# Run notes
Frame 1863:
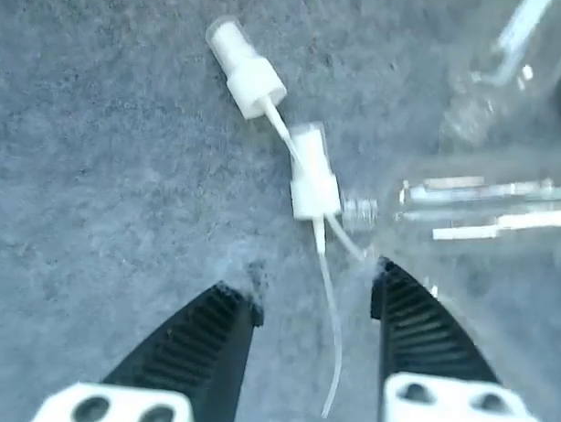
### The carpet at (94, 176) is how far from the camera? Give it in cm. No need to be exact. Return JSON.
{"value_cm": 21}

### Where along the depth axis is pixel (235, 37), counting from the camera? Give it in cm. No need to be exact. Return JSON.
{"value_cm": 18}

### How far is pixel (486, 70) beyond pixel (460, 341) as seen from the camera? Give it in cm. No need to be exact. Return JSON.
{"value_cm": 10}

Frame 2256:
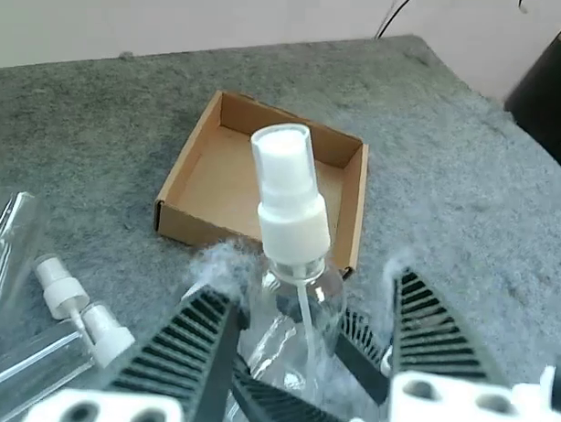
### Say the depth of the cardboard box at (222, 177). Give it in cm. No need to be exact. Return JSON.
{"value_cm": 38}

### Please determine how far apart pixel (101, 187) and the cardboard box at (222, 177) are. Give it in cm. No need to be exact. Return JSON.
{"value_cm": 10}

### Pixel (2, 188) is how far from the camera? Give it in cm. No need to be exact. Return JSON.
{"value_cm": 32}

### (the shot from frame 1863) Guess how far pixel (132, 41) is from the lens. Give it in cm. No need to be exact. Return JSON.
{"value_cm": 20}

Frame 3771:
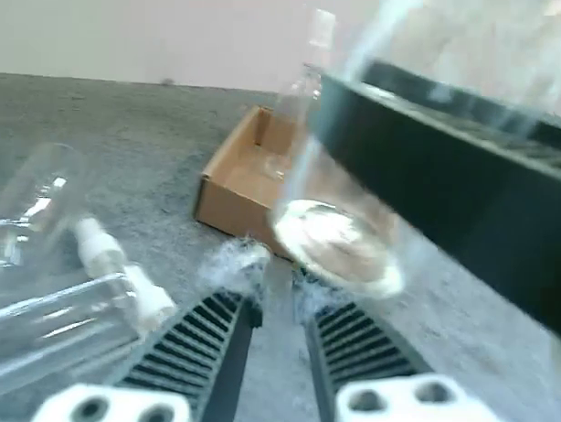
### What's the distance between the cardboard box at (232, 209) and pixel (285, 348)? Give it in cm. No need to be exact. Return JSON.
{"value_cm": 11}

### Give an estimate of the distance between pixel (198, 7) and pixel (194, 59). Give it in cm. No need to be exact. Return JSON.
{"value_cm": 6}

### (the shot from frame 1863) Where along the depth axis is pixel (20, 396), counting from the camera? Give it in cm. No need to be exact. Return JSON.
{"value_cm": 24}

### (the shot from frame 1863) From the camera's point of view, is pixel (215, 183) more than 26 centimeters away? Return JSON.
{"value": false}

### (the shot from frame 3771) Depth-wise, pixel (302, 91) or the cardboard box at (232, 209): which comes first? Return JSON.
{"value": "cardboard box at (232, 209)"}

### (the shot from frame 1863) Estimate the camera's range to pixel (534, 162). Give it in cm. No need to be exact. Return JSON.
{"value_cm": 19}

